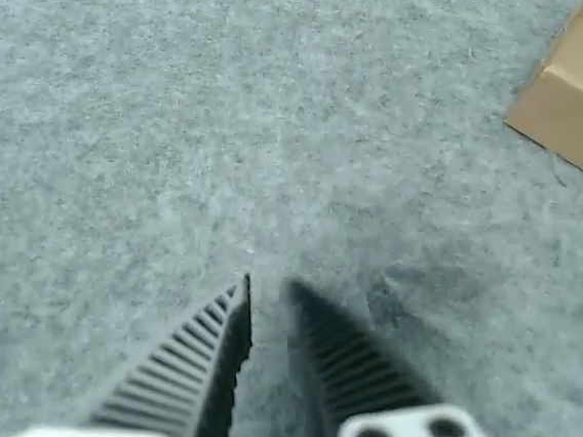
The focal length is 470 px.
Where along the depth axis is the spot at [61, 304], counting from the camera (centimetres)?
16.4 cm
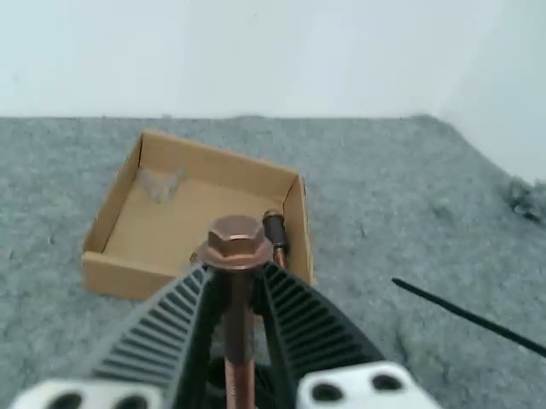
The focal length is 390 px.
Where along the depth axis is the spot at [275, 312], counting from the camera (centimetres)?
9.9 cm
